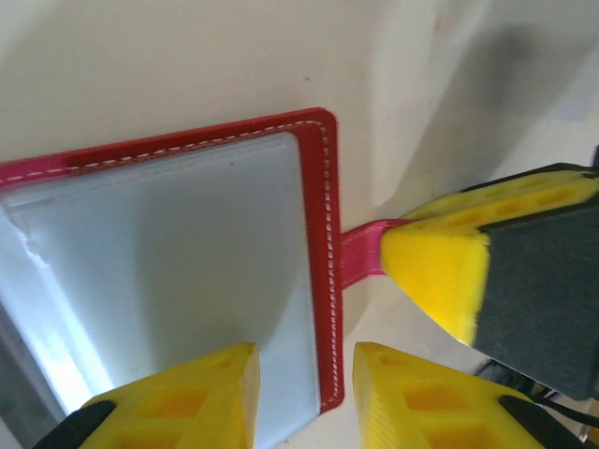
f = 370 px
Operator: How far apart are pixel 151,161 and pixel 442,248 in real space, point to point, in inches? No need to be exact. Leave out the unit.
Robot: 3
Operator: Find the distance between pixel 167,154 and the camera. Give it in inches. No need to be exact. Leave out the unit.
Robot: 3
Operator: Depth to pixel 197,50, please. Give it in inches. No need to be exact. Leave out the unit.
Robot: 3
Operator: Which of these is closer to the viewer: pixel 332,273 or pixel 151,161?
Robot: pixel 151,161
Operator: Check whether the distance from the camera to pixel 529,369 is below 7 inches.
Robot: yep
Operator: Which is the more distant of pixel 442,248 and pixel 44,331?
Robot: pixel 442,248
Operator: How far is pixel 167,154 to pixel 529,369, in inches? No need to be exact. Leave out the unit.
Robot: 4
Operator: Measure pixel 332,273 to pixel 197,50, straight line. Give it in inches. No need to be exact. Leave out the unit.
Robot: 3
